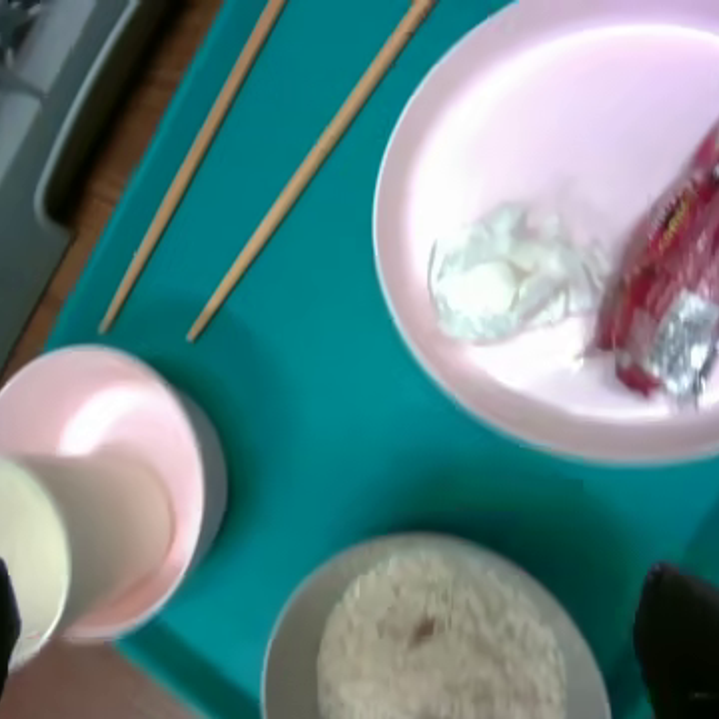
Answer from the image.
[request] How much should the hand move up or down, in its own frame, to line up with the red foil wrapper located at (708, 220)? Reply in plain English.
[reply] 2.0 cm up in the wrist view.
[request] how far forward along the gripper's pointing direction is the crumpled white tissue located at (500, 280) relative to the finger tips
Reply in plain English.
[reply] 15.4 cm.
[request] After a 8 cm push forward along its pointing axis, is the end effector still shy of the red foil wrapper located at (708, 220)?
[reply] yes
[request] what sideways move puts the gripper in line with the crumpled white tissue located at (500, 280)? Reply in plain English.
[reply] It comes to 6.4 cm right.
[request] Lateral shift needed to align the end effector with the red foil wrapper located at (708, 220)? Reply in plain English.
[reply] My estimate is 13.6 cm right.
